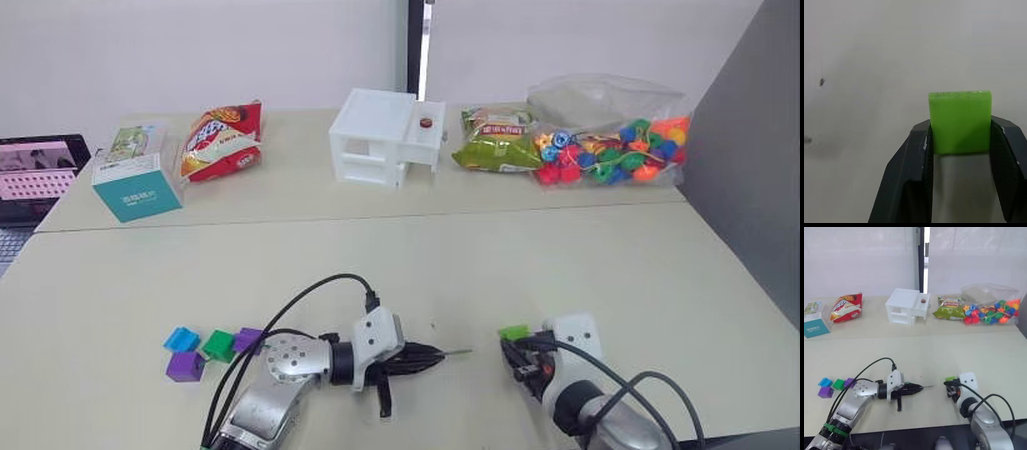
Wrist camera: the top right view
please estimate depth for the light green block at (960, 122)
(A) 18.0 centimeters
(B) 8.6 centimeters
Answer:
(B)
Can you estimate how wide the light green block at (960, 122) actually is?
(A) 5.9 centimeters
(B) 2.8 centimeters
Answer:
(B)
